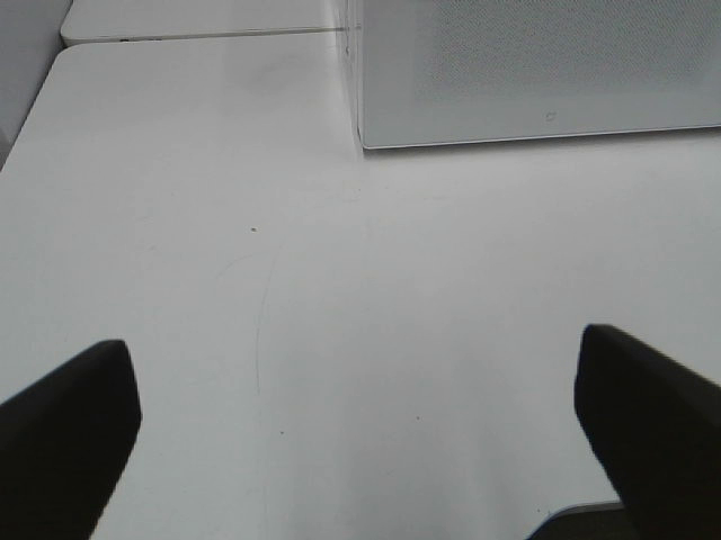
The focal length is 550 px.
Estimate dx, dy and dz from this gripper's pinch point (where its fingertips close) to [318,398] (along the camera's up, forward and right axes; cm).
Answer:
(-7.6, 26.9, -2.8)

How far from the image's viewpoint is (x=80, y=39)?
0.703m

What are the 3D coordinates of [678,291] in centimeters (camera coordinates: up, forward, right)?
(-3.7, 44.2, 25.2)

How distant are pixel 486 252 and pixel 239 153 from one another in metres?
0.264

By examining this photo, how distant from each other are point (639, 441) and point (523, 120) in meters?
0.469

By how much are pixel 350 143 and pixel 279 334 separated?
0.230 metres

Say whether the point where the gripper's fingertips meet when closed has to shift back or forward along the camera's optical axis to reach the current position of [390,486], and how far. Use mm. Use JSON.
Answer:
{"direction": "forward", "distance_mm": 230}

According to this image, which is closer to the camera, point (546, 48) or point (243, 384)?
point (243, 384)

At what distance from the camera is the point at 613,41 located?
0.473 metres

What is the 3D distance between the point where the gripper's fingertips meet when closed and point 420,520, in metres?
0.258

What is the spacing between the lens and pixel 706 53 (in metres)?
0.491

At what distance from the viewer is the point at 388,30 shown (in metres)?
0.441

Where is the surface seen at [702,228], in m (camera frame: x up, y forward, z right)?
(0.014, 0.484, 0.296)

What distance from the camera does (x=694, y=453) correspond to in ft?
0.278

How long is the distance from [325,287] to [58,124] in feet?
1.196

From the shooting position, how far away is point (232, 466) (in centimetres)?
36.1

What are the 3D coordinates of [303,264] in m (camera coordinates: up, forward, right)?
(-0.017, 0.467, -0.046)

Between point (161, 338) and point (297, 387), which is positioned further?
point (161, 338)

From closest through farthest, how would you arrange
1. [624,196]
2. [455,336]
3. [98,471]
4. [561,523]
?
[98,471], [561,523], [455,336], [624,196]

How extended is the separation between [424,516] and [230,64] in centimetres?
53.6

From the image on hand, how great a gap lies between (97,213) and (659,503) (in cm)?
51.1

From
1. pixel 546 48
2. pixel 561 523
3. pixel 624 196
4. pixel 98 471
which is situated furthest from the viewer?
pixel 624 196

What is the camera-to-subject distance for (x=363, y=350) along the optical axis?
1.356ft

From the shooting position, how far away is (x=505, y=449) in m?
0.365

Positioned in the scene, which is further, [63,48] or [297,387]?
[63,48]

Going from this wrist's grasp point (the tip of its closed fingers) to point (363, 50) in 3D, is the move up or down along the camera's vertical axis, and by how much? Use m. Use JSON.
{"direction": "up", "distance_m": 0.191}

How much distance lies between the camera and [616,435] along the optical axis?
0.353 feet
